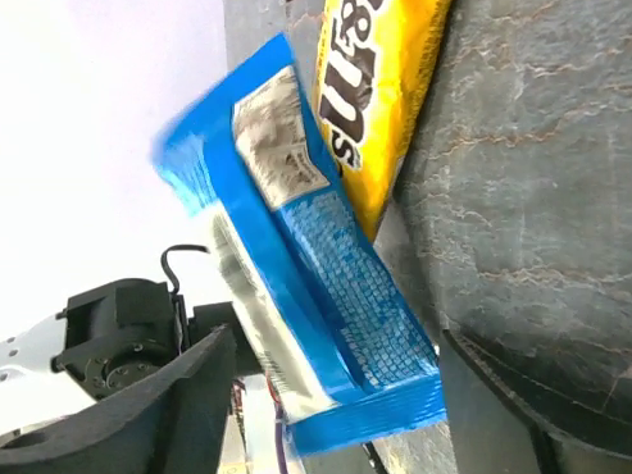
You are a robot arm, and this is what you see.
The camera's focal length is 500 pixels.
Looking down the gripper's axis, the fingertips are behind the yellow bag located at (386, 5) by 1.8 in.
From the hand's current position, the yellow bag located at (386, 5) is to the right.
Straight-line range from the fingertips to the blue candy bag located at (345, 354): 0.3 in.
